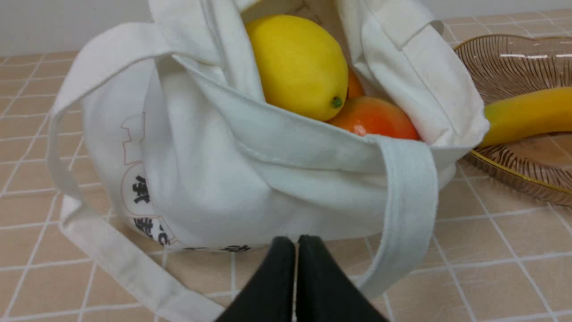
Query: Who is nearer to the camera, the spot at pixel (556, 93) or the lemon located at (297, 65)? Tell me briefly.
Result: The lemon located at (297, 65), by the look of it.
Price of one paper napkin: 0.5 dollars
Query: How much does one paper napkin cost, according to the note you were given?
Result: 0.5 dollars
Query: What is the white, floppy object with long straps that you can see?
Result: A tote bag
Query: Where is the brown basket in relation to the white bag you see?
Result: The brown basket is next to the white bag, on its right.
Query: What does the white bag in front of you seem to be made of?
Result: Cloth, probably canvas
